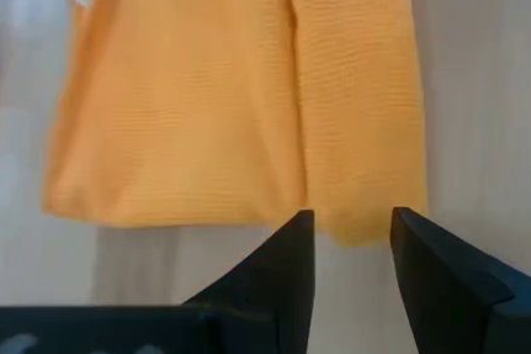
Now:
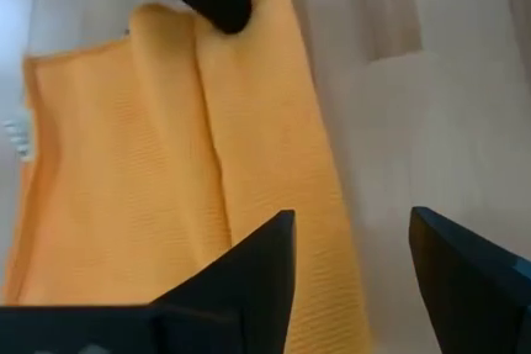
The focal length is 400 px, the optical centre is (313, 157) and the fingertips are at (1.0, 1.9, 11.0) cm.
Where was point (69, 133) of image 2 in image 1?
out of view
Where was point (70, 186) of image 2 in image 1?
[124, 38]
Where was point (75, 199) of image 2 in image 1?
[129, 51]
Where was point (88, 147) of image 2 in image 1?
out of view
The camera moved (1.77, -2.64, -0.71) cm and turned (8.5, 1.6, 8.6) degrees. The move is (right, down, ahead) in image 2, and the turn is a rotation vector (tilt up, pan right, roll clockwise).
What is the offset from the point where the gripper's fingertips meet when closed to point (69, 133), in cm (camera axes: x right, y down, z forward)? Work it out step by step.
In image 1: out of view, so can't triangulate
Depth ≈ 19.4 cm
Right of the camera ≈ -12.0 cm
Down from the camera ≈ -1.2 cm
Offset = (right, down, depth) - fingertips = (-12.0, -1.2, 19.4) - (1.0, 1.9, 11.0) = (-13.0, -3.1, 8.4) cm
Between the fingers? no
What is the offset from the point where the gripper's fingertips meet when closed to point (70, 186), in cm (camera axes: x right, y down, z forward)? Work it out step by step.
In image 1: (124, 38)
Lens distortion: small
Without the rotation = (124, 38) rotated by (-8.5, -1.6, -8.6) degrees = (104, 129)
Shift in y = 129 - 186 = -57 px
Pixels from centre = 129 - 157 = -28 px
Depth = (focal length * move down - pixels from centre * move ahead) / shift = (400 * (-2.64) - (-28) * (-0.71)) / (-57) = (-1056 - 19.88) / (-57) = -1075.88 / (-57) = 18.9 cm
Right of the camera = (x - centre x) * depth / focal length = (70 - 313) * 18.9 / 400 = -11.5 cm
Down from the camera = (y - centre y) * depth / focal length = (186 - 157) * 18.9 / 400 = 1.4 cm
Offset = (right, down, depth) - fingertips = (-11.5, 1.4, 18.9) - (1.0, 1.9, 11.0) = (-12.5, -0.5, 7.9) cm
Between the fingers? no
